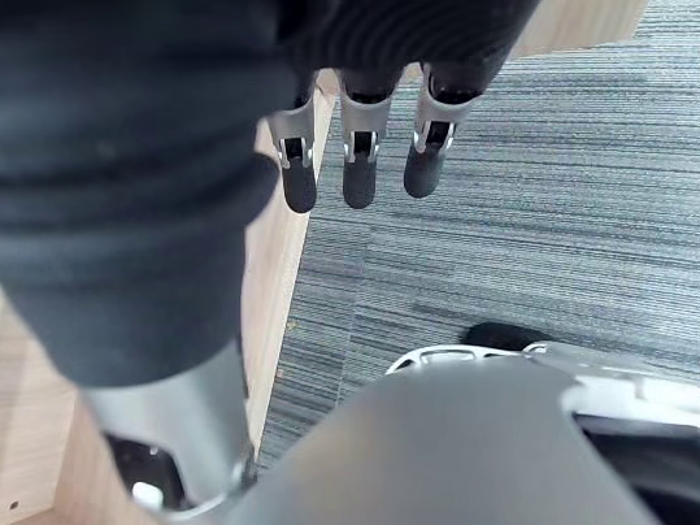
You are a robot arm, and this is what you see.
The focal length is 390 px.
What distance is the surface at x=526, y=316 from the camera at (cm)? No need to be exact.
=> 56 cm
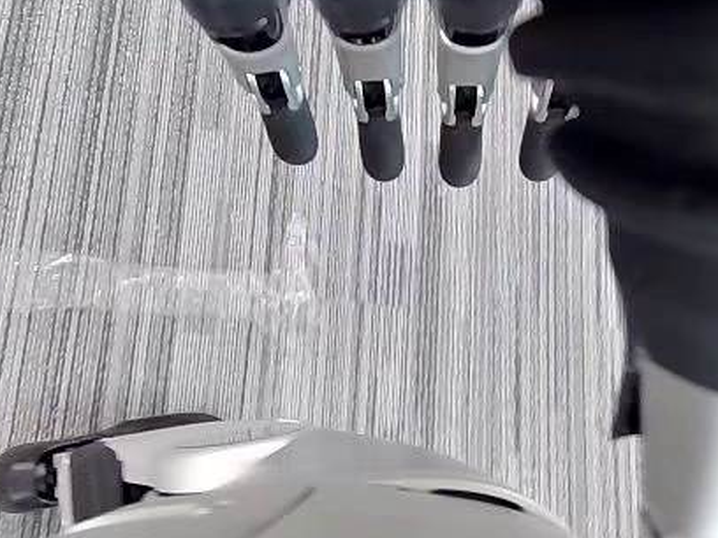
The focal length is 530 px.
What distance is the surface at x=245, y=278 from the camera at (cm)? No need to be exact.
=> 58 cm
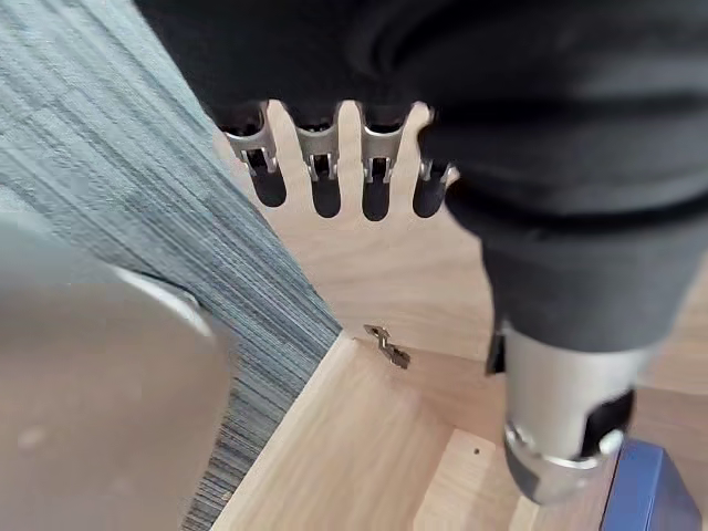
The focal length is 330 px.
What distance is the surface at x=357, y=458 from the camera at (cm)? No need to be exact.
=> 63 cm
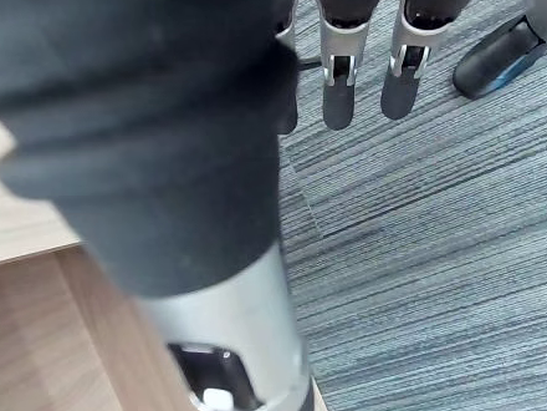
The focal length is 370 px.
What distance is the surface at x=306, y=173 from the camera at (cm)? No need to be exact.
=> 62 cm
